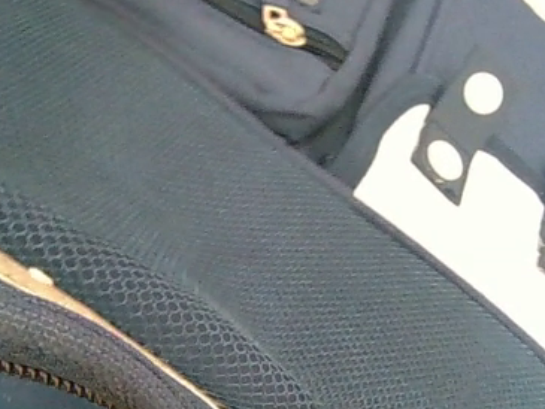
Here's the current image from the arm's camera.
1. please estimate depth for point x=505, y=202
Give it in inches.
Approximately 8.4 in.
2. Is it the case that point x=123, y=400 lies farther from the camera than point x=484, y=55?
No.
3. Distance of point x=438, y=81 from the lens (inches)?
I'd estimate 8.9 in.
